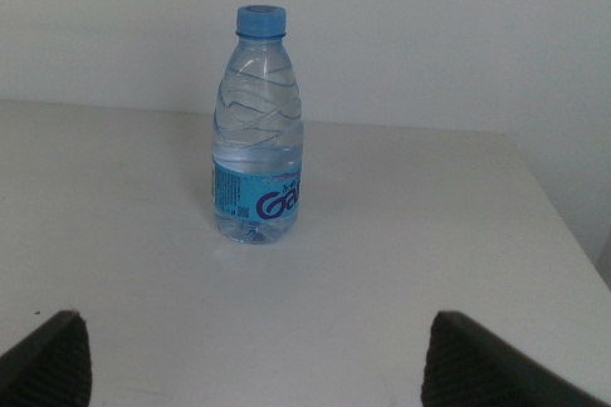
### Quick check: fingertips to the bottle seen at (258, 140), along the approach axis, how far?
Approximately 270 millimetres.

